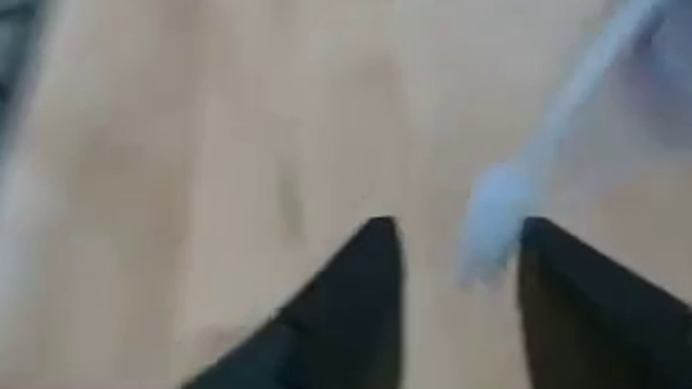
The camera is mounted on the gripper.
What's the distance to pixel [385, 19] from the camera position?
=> 0.316 metres.
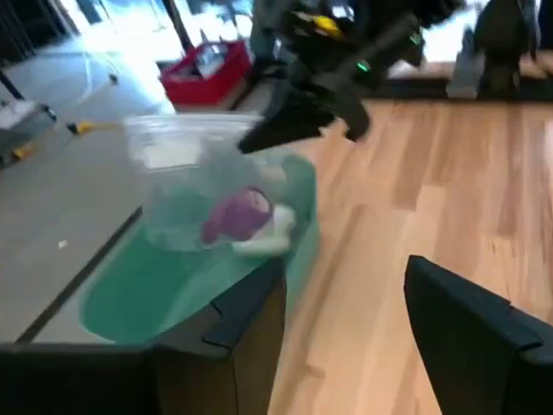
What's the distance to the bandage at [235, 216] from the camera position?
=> 0.465 metres.
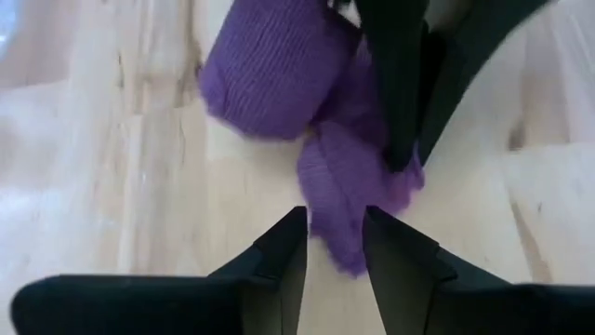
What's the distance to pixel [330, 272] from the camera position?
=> 0.127 metres.
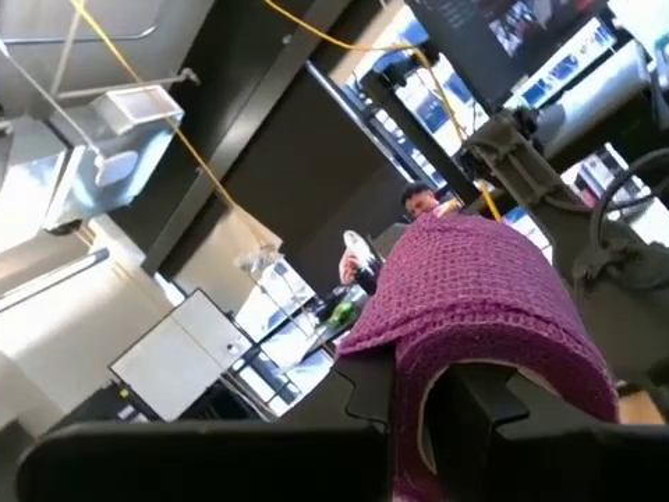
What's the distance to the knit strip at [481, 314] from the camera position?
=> 0.078 metres.
